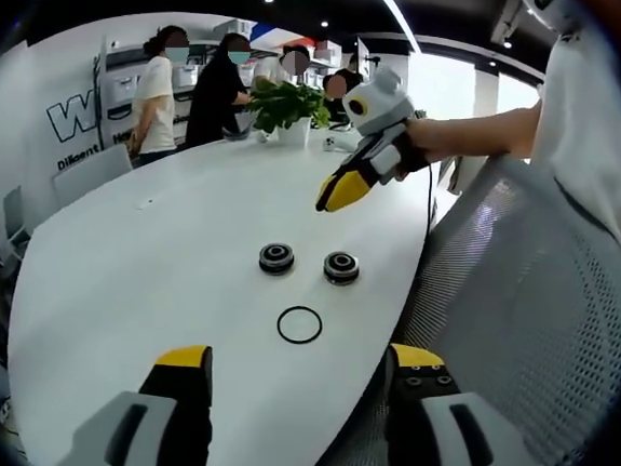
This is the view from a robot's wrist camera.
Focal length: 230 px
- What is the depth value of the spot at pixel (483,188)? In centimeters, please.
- approx. 26.5 centimeters
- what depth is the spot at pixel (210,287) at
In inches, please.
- approx. 9.8 inches
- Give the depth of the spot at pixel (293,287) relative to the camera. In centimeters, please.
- approx. 25.5 centimeters
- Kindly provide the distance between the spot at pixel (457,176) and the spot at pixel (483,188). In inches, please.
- approx. 29.7 inches
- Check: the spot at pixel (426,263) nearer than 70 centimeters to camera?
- yep
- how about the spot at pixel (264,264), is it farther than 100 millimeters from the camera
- yep
